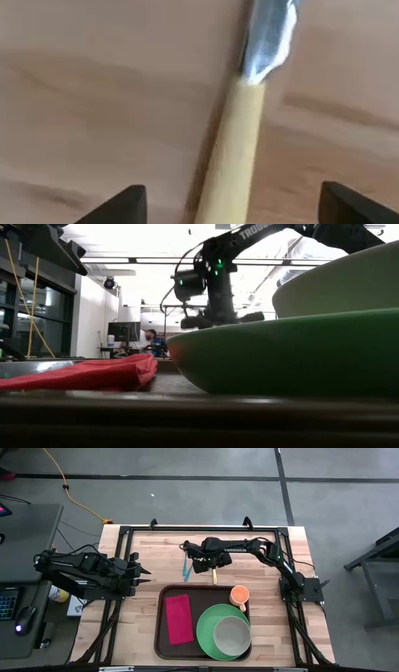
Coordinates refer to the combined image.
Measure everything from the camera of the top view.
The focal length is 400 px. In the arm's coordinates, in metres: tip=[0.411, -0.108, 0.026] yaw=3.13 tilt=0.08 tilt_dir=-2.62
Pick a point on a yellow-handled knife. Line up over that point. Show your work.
Yellow-handled knife: pixel (217, 217)
Going straight down, the gripper lands at: (220, 165)
Error right in the picture ~ -0.001 m
Error up in the picture ~ -0.019 m
Picture right, in the arm's axes = (cos(yaw), sin(yaw)) = (cos(3.13), sin(3.13)) = (-1.000, 0.012)
Picture up, in the arm's axes = (-sin(yaw), cos(yaw)) = (-0.012, -1.000)
Move = error right * picture right + error up * picture up = -0.001 * (-1.000, 0.012) + (-0.019) * (-0.012, -1.000) = (0.001, 0.019) m
Goal = tip + move = (0.411, -0.108) + (0.001, 0.019) = (0.412, -0.089) m
Distance to move = sqrt(0.001**2 + 0.019**2) = 0.019 m
Lined up before the move (within 0.02 m)? 0.019 < 0.02, so yes
